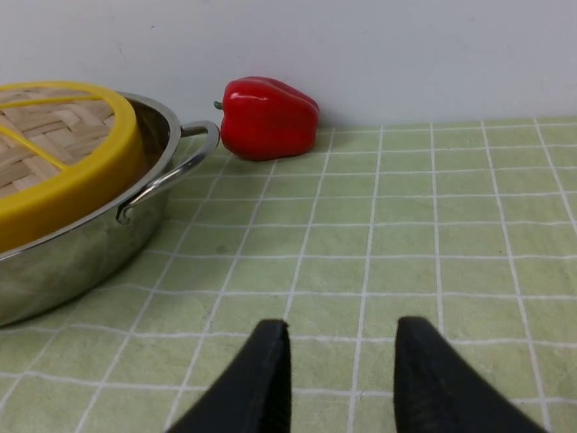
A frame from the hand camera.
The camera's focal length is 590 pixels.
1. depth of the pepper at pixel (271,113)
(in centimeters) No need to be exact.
46 centimeters
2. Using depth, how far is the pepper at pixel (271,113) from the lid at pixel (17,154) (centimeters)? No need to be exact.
18 centimeters
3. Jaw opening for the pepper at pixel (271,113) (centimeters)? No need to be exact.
8 centimeters
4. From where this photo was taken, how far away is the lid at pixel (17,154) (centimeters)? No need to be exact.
34 centimeters
